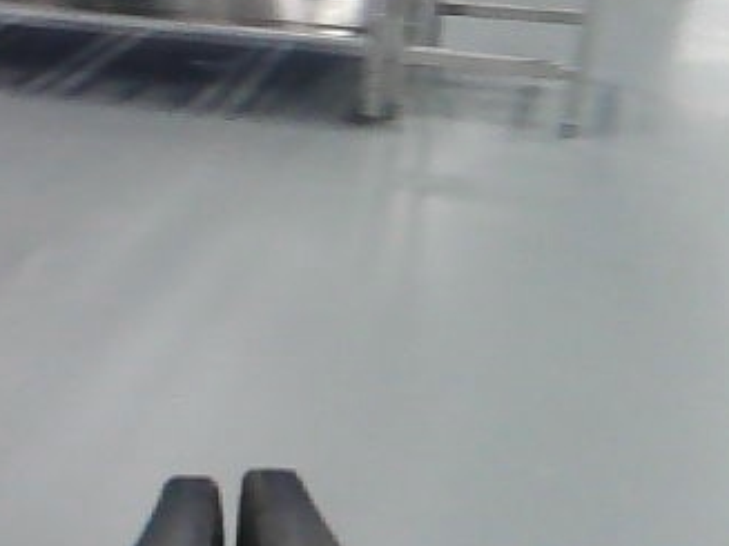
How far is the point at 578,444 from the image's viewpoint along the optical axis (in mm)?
1774

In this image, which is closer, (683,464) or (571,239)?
(683,464)

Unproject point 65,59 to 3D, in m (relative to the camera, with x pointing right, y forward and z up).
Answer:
(-0.954, 3.459, 0.689)

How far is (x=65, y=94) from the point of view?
123.69 inches

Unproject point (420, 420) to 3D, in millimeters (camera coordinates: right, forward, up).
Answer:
(88, 1801, -237)

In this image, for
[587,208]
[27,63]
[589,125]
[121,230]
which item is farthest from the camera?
[27,63]

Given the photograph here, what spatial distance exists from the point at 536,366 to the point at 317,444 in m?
0.458

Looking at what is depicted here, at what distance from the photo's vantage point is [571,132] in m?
3.056

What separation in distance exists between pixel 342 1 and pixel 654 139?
91.4cm

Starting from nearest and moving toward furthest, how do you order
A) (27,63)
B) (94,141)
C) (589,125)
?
(94,141), (589,125), (27,63)

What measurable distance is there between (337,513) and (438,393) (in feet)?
1.200

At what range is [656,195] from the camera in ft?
8.881

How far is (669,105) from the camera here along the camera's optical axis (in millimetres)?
3297

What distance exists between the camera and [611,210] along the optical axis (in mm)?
2608

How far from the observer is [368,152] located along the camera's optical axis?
2.857 metres

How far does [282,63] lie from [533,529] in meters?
2.243

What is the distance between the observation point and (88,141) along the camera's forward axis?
2819 mm

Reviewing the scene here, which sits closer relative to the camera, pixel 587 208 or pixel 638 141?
pixel 587 208

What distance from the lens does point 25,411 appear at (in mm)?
1739

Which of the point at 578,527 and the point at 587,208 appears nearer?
the point at 578,527

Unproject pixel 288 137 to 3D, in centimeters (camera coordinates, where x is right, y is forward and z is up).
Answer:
(-20.1, 292.9, 36.3)

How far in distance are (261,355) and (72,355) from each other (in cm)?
33.5

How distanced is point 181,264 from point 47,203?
0.436 meters
